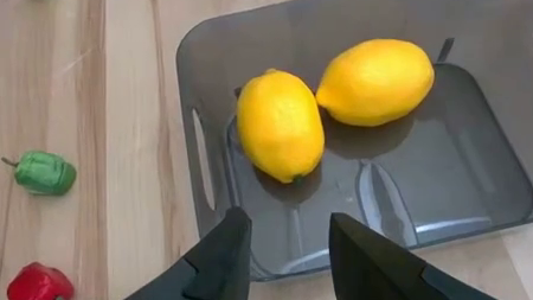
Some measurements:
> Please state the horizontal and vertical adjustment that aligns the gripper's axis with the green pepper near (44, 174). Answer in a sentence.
It's 0.153 m to the left and 0.043 m down in the gripper's frame.
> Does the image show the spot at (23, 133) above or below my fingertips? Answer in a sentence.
The spot at (23, 133) appears above the fingertips in the image.
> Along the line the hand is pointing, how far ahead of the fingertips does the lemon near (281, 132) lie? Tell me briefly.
Roughly 0.105 m.
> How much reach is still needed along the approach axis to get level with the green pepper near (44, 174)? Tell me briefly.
0.136 m from the fingertips.
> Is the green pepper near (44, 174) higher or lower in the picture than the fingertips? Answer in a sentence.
In the picture, the green pepper near (44, 174) appears higher than the fingertips.
